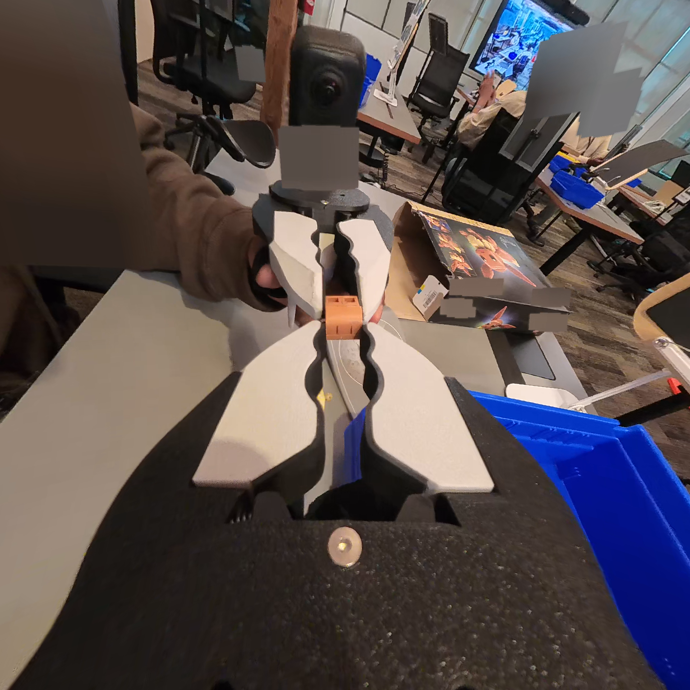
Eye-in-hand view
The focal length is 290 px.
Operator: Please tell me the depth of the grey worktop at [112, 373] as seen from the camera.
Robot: 28.4 centimetres.
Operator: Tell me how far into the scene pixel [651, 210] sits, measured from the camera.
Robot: 333.4 centimetres.
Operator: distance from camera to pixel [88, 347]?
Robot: 29.1 centimetres.
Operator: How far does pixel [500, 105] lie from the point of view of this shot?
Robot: 187.7 centimetres.
